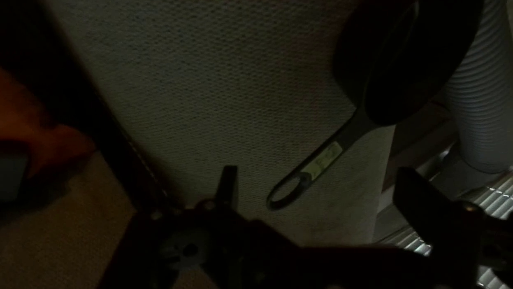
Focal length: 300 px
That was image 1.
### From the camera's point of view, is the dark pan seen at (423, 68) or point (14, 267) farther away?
point (14, 267)

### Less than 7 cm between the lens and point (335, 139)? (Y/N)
N

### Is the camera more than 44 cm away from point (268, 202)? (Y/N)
N

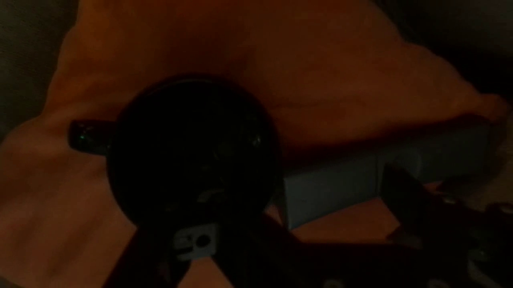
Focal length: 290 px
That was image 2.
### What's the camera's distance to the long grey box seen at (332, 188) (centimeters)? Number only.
22.0

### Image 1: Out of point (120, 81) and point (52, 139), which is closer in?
point (120, 81)

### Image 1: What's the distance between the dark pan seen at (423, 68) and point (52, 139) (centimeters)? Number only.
30.4

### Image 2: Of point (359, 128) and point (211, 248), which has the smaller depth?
point (211, 248)

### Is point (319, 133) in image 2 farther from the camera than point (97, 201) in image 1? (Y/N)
N

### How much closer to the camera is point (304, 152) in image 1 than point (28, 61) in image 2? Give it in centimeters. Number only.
8.2

